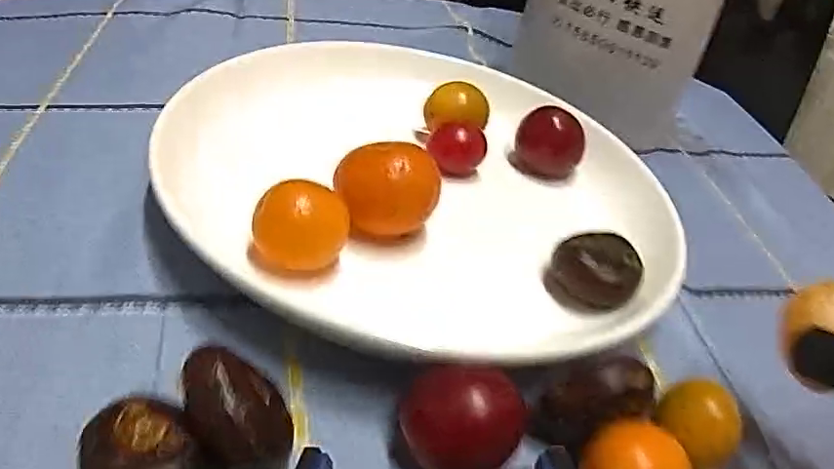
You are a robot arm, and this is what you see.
The distance between the lens and the white plate is 305 millimeters.
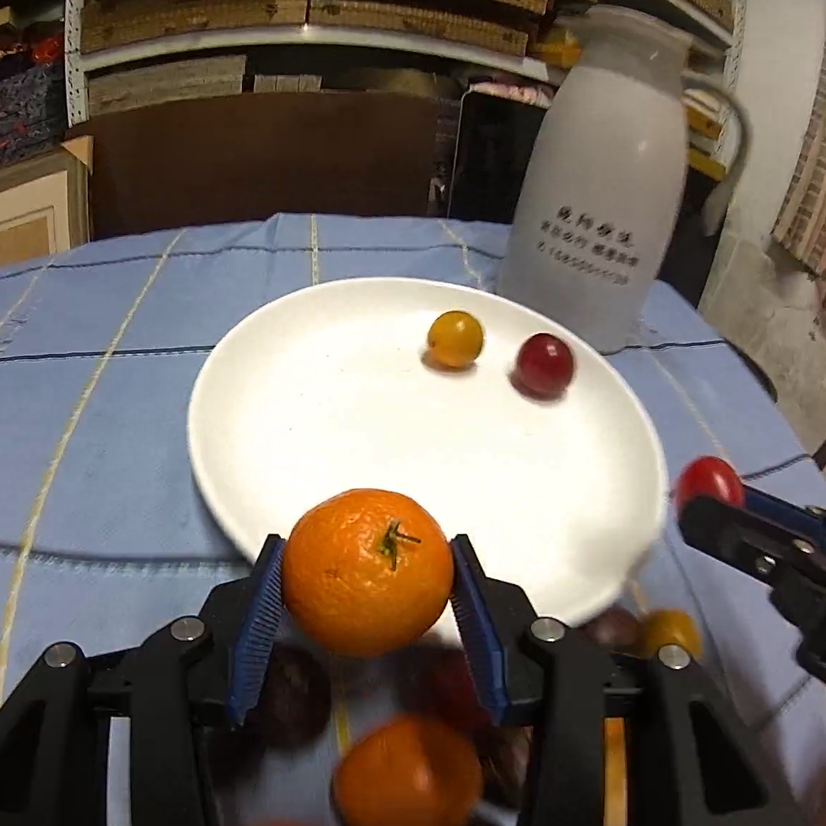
The distance between the lens and the orange at pixel column 366, row 568 is 95 millimeters.
